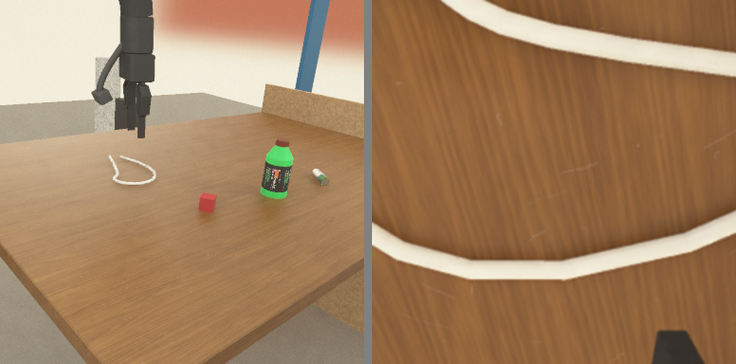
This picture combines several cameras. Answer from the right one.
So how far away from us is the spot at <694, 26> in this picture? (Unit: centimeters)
Around 18.1 cm
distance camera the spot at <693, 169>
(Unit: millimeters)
Around 203 mm
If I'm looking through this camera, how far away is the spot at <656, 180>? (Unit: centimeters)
Around 20.4 cm
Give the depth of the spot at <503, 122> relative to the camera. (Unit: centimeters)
Around 18.7 cm
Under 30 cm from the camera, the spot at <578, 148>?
Yes
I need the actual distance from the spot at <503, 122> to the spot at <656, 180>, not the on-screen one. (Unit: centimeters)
Around 5.7 cm
